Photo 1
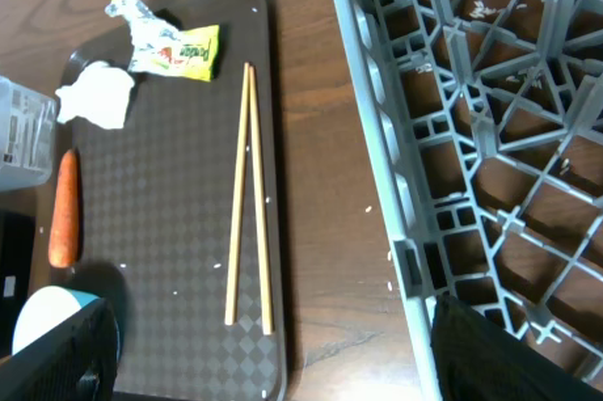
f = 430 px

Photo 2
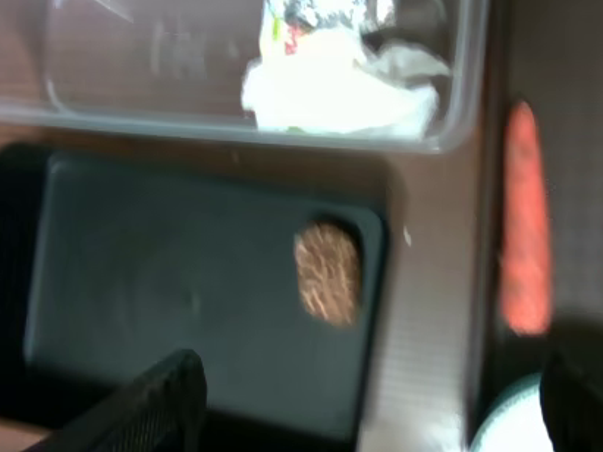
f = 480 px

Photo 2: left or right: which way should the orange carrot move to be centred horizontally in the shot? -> Left.
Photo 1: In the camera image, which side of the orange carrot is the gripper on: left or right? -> Right.
